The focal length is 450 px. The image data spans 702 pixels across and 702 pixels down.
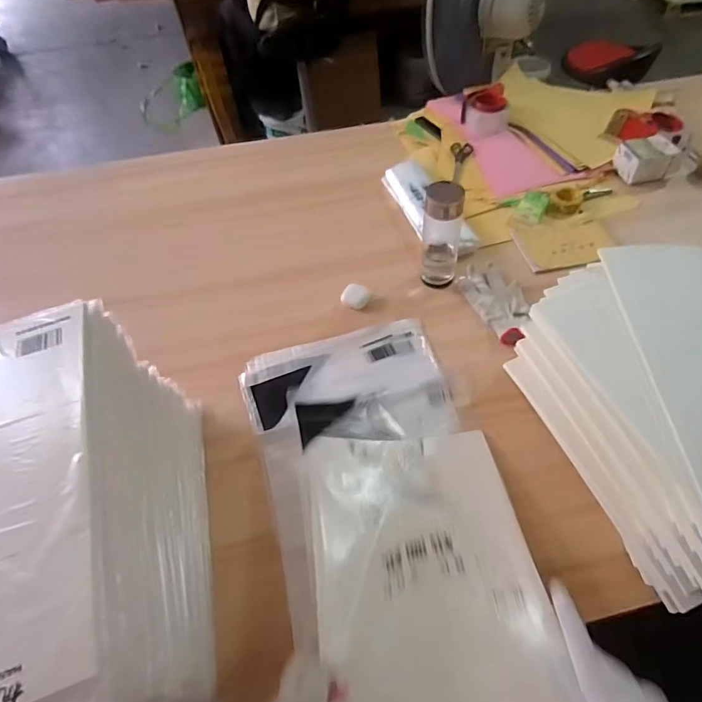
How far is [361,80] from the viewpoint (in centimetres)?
251.0

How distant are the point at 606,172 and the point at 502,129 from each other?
10.35 inches

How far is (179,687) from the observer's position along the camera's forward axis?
419 millimetres

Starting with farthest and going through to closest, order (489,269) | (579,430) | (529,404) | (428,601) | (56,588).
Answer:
(489,269) → (529,404) → (579,430) → (428,601) → (56,588)

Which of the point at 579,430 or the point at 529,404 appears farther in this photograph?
the point at 529,404

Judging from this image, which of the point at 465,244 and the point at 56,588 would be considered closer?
the point at 56,588

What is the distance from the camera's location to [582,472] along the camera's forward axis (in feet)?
1.919

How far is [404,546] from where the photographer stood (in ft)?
1.703

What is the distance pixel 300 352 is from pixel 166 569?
403mm

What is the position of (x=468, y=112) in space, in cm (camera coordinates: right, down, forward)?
(28.9, -57.5, 108.1)

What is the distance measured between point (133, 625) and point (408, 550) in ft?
0.915

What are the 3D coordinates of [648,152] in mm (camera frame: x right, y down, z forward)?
(648, -430, 940)

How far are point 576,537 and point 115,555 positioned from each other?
52.5 centimetres

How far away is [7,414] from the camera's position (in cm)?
45.3

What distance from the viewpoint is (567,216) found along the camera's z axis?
3.046ft

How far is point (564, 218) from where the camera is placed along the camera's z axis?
925 mm

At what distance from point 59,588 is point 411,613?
1.044 feet

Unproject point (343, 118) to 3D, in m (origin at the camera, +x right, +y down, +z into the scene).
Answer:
(-0.025, -1.214, 2.394)

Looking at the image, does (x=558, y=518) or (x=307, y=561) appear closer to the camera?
(x=307, y=561)

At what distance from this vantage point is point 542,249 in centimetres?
87.9

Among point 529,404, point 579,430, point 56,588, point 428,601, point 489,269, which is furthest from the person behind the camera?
point 489,269

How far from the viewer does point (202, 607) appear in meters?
0.541

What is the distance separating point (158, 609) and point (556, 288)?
59.5 cm
